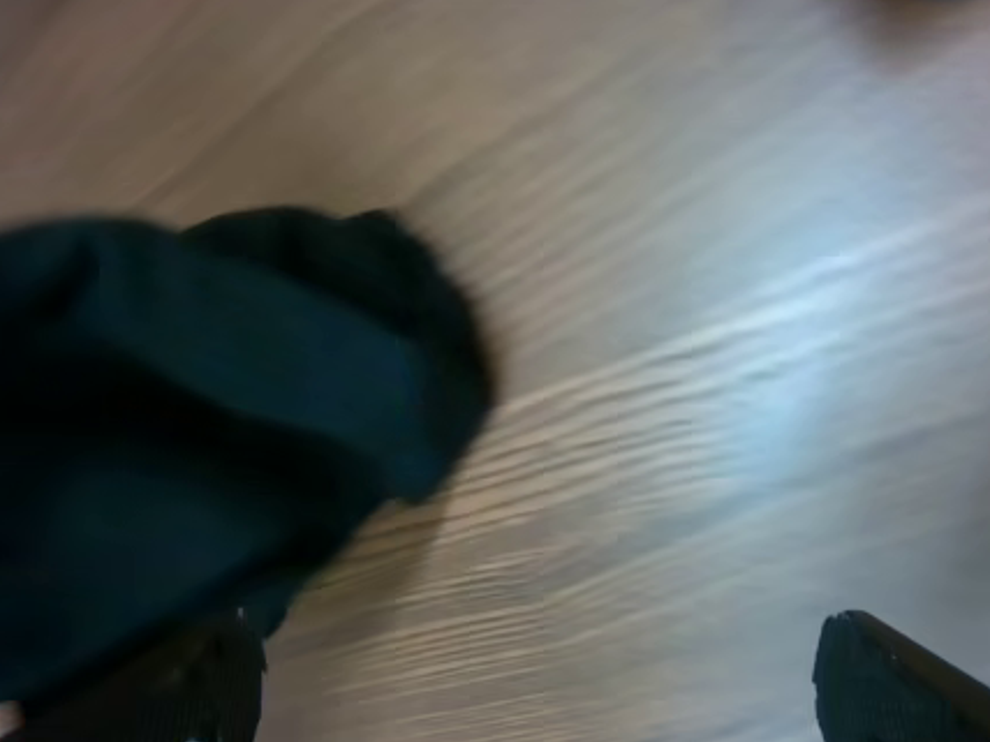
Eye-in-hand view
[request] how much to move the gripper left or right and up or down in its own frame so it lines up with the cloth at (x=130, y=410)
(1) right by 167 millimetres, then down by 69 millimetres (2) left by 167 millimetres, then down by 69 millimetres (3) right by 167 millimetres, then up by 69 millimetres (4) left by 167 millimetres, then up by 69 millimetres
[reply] 2
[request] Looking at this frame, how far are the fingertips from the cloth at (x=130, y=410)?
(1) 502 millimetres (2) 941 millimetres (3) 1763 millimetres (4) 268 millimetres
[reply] 4
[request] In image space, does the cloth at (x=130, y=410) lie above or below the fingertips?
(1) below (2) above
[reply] 2
